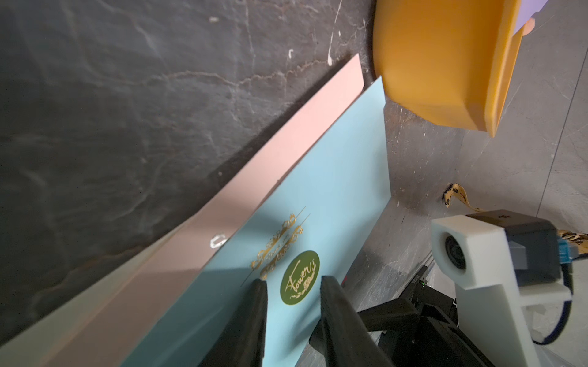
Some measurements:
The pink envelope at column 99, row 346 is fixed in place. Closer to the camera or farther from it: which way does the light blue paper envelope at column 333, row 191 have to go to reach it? closer
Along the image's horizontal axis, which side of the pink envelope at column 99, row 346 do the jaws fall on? right
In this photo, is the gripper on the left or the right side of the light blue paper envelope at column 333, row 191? left
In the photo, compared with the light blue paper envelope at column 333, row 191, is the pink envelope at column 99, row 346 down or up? down
